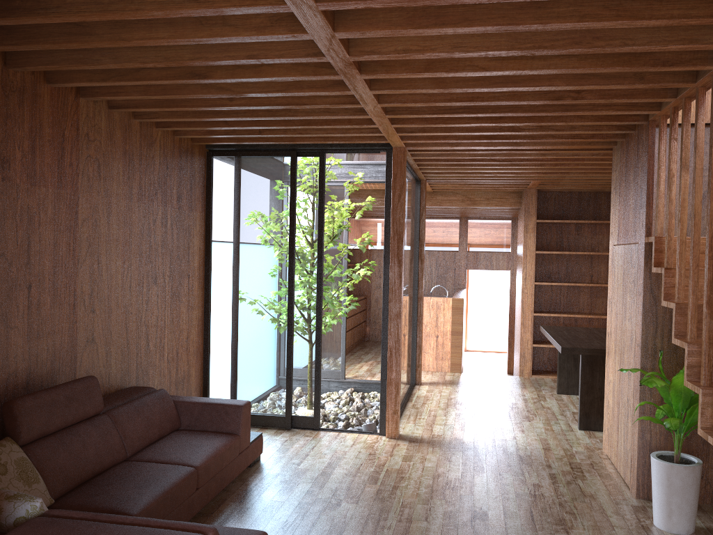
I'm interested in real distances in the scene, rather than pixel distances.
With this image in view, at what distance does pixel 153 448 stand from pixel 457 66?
263 centimetres

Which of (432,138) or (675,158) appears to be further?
(432,138)

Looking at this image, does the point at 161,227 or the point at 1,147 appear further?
the point at 161,227

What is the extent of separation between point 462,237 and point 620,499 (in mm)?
6664

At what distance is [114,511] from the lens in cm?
269

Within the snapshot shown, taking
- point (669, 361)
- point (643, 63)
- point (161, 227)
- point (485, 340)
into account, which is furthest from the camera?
point (485, 340)

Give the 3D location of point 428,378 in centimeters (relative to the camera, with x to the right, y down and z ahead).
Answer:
(73, 127, 731)

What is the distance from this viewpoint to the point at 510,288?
32.8 ft

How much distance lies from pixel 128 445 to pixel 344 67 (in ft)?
7.55

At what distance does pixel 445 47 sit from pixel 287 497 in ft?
8.66

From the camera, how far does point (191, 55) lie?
109 inches

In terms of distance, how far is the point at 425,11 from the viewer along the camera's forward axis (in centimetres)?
231

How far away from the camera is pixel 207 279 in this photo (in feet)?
16.9

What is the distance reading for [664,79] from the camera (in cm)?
295

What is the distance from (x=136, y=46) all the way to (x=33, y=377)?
174 centimetres

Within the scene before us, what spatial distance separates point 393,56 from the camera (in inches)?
103

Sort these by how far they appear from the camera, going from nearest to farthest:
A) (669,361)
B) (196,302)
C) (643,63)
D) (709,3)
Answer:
(709,3), (643,63), (669,361), (196,302)

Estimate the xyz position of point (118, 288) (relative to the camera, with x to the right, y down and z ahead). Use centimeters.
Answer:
(-157, 11, 391)

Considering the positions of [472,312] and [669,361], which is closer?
[669,361]

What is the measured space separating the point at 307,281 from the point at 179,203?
3.83 feet

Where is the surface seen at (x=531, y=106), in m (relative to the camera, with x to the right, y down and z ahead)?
(0.96, -0.96, 3.60)

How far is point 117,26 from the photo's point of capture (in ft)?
8.27

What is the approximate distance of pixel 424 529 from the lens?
327cm
